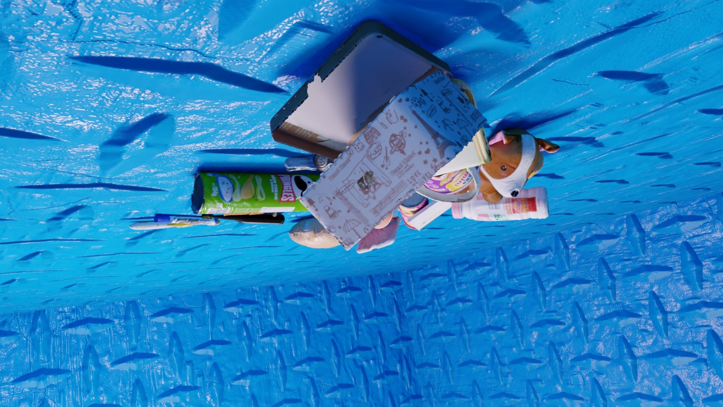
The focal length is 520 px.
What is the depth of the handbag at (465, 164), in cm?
68.6
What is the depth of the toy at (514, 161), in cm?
91.0
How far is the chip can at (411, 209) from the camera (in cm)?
117.2
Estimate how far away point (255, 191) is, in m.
0.848
